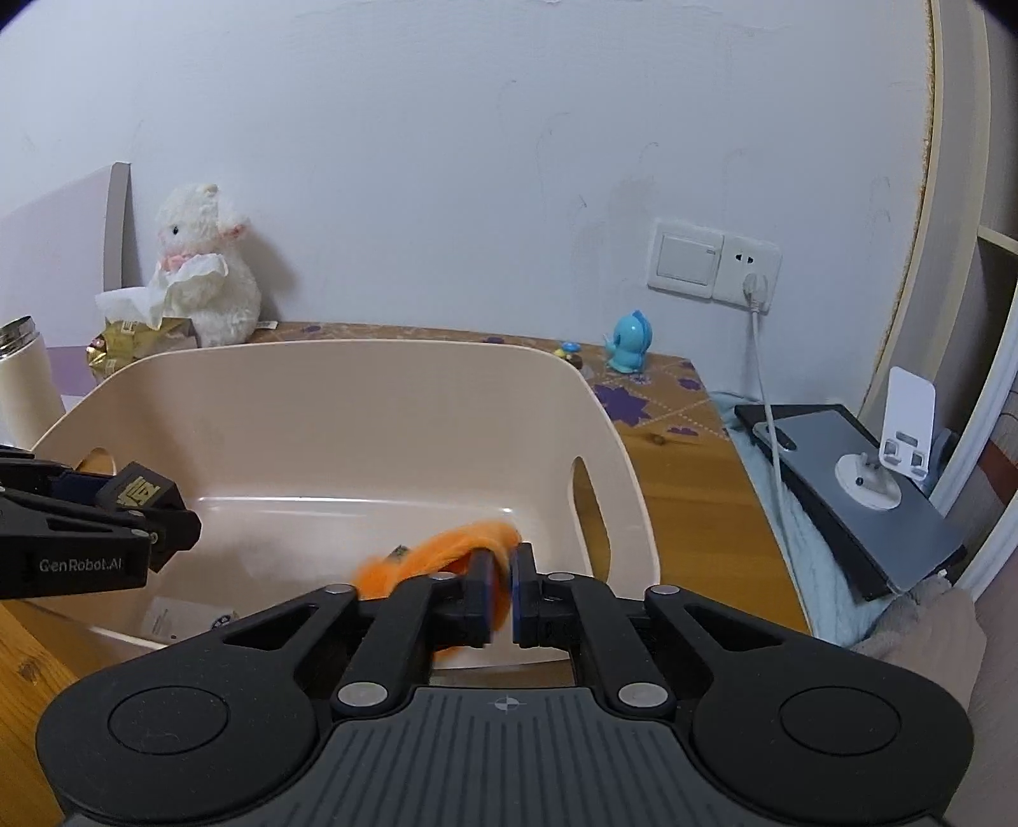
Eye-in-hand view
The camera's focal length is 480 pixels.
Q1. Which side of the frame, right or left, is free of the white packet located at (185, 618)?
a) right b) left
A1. a

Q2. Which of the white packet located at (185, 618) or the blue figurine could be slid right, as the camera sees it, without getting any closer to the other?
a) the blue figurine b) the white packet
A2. a

